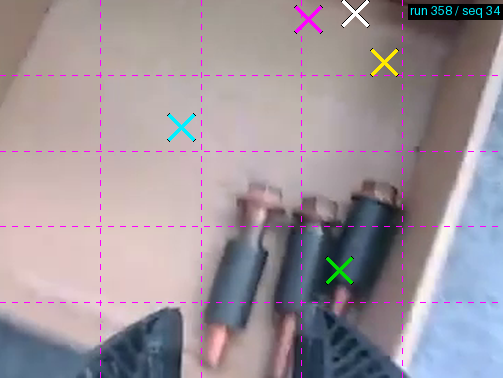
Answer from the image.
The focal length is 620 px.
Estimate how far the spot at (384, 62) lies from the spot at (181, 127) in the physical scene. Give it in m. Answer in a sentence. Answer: From the spot at (181, 127) to the spot at (384, 62) it is 0.09 metres.
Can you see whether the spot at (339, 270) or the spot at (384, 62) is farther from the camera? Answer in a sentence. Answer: Depth comparison of the spot at (339, 270) and the spot at (384, 62): the farther is the spot at (384, 62).
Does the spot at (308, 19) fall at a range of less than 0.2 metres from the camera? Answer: No
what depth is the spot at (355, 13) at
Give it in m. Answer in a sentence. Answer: The depth of the spot at (355, 13) is 0.28 metres.
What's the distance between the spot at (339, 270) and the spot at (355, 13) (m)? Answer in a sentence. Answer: The direct distance between the spot at (339, 270) and the spot at (355, 13) works out to 0.12 metres.
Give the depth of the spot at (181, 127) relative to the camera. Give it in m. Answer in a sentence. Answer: The depth of the spot at (181, 127) is 0.26 metres.
